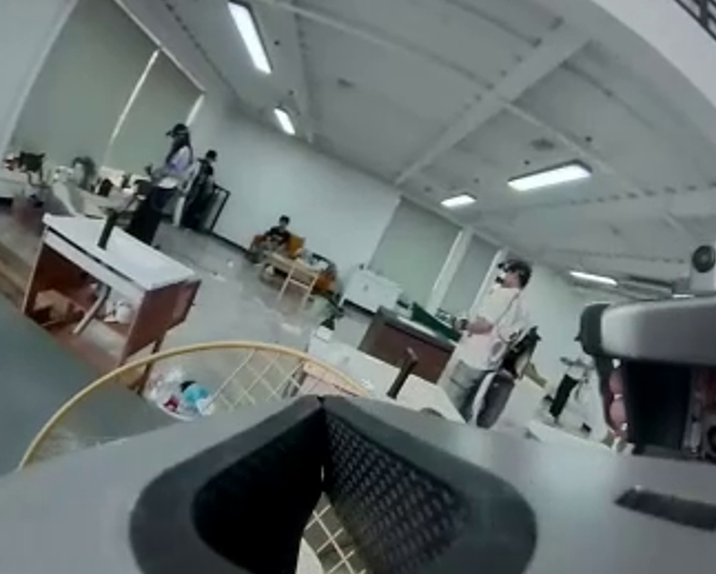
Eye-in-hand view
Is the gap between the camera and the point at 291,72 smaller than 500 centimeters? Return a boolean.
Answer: True
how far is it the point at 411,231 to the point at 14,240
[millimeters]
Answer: About 4675 millimeters.
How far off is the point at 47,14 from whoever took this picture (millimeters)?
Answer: About 1520 millimeters.
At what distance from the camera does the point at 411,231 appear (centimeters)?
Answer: About 495.2 centimeters.
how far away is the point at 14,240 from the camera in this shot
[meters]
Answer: About 1.751 meters.
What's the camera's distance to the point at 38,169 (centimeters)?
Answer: About 244.4 centimeters.
